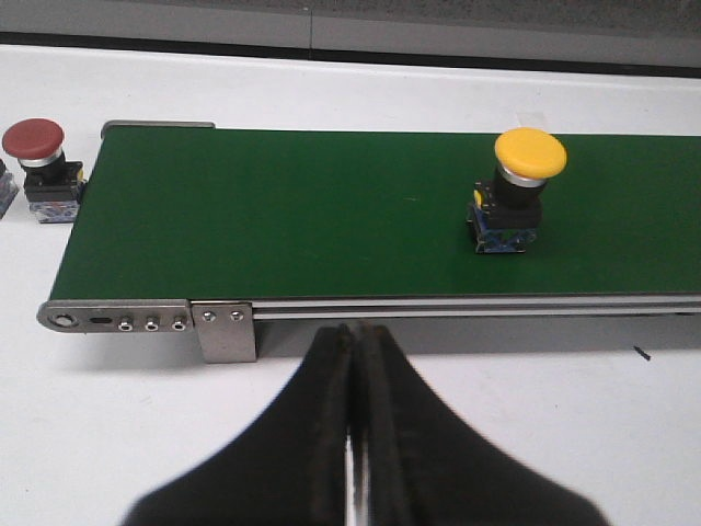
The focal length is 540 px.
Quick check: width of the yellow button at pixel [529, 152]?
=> Maybe 3.7 centimetres.
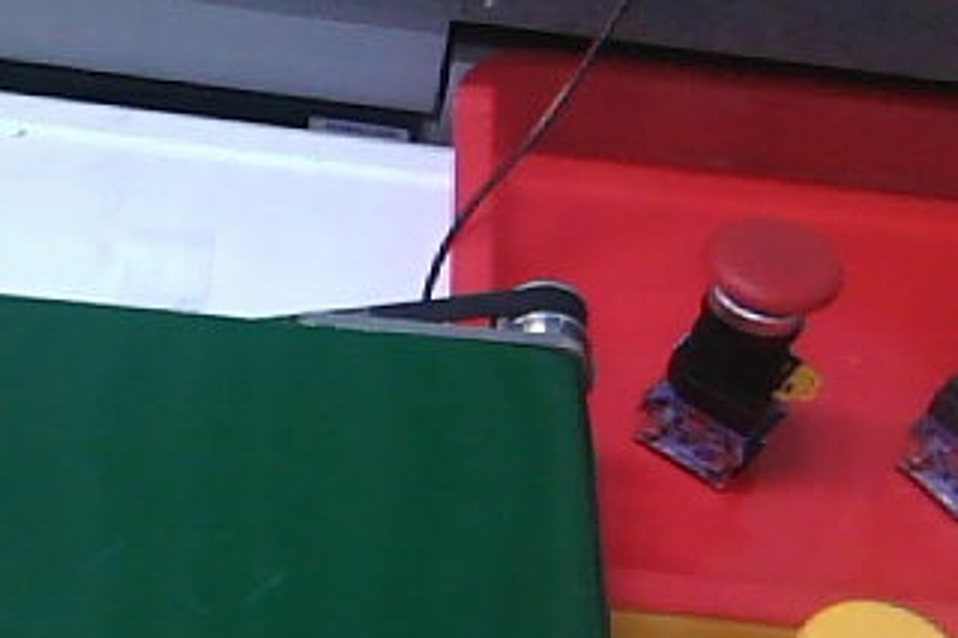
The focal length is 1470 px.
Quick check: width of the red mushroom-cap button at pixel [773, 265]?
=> Maybe 3.5 centimetres.
